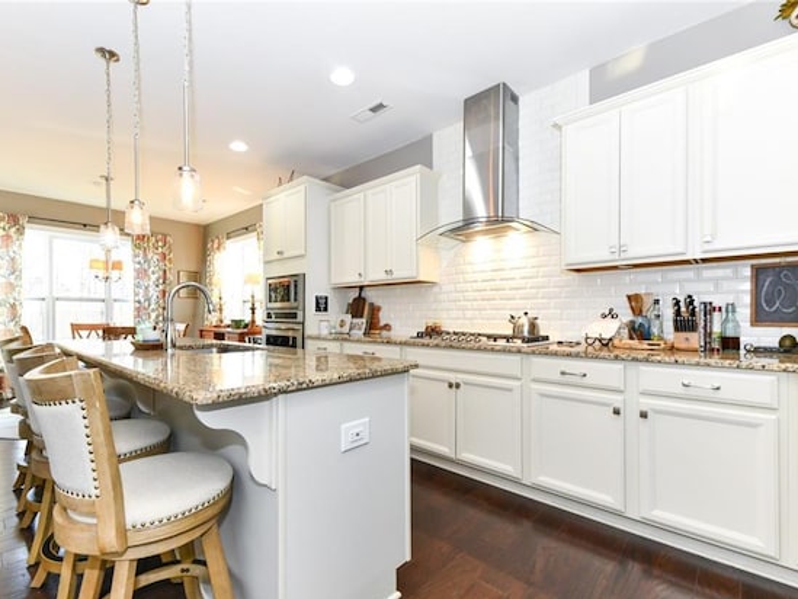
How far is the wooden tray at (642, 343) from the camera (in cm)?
230.7
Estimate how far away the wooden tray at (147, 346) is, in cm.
225.8
